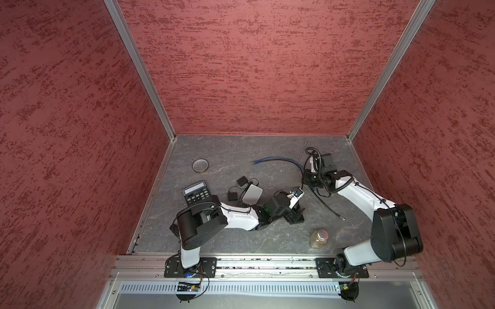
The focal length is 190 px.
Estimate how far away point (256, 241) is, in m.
0.824
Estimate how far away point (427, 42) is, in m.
0.738
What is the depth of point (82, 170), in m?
0.611
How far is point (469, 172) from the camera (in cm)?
58.6
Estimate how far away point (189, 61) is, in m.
0.894
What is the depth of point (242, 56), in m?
0.875
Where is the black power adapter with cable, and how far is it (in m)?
(232, 196), 0.957 m
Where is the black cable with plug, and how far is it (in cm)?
(341, 217), 88.4 cm
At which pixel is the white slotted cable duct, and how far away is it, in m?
(212, 287), 0.712 m
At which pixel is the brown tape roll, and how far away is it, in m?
(200, 165), 1.084 m
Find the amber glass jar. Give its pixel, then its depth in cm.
(318, 238), 73.4 cm
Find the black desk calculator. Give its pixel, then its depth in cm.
(198, 192), 94.4 cm
